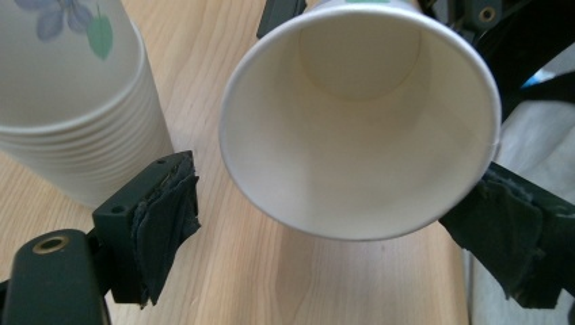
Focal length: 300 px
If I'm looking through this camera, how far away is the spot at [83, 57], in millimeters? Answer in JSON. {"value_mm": 94}
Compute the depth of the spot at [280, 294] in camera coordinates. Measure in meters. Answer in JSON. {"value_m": 0.184}
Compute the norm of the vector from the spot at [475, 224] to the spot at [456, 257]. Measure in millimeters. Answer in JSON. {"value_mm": 170}
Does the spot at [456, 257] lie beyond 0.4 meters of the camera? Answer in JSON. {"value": false}
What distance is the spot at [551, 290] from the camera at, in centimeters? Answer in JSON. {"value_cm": 6.5}
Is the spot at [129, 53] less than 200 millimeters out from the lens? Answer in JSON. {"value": true}
